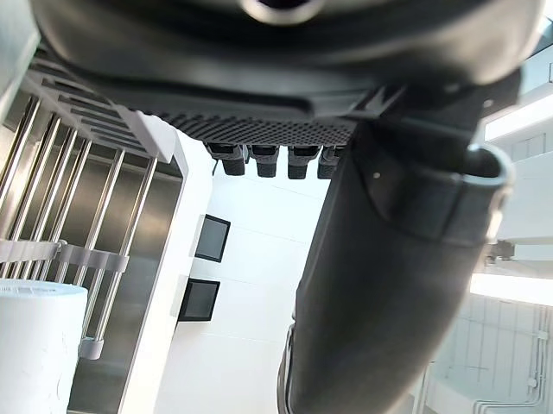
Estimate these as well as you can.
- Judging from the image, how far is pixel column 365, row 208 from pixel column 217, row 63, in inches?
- My estimate is 1.4in.
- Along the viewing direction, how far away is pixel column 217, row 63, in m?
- I'd say 0.041m.
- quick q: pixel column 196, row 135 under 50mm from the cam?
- No.
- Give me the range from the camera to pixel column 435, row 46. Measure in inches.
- Somewhere near 1.5in.
